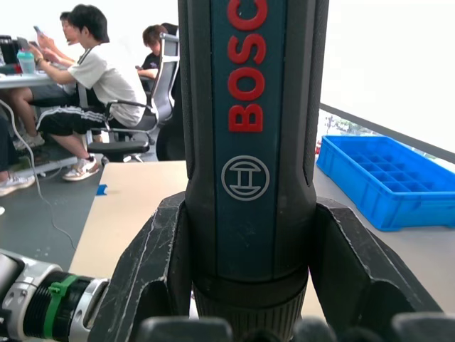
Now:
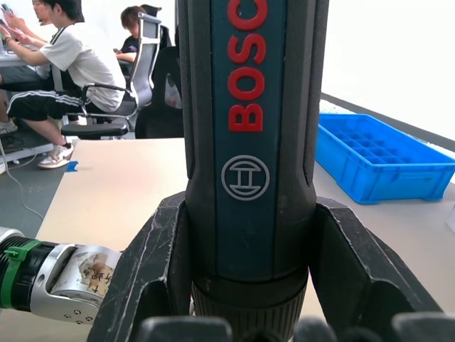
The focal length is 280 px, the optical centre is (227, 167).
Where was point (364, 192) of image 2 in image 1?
[385, 219]
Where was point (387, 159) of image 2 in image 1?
[409, 185]
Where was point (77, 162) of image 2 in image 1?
[106, 186]
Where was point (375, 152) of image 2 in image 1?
[395, 177]
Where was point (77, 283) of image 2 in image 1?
hidden
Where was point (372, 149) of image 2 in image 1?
[393, 174]
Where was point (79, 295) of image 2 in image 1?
hidden
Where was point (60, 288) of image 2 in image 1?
hidden
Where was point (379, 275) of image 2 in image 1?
on the gripper
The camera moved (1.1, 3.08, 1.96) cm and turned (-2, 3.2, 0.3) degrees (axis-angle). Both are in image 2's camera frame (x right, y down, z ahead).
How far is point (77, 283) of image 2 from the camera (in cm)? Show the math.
Same point in image 1: hidden, so can't triangulate
Depth by eye: about 20.6 cm
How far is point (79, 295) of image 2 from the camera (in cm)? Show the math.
Same point in image 1: hidden, so can't triangulate
Depth by eye: about 20.3 cm
